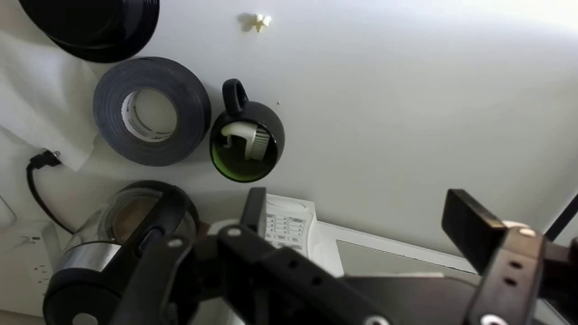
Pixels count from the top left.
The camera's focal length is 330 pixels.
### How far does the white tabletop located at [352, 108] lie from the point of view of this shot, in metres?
0.517 metres.

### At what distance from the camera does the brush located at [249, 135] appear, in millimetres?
425 millimetres.

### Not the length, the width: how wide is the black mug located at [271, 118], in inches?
3.8 inches.

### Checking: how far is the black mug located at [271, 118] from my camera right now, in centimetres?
44.0 centimetres.

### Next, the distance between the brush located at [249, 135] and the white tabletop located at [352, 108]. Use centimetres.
18.1 centimetres.

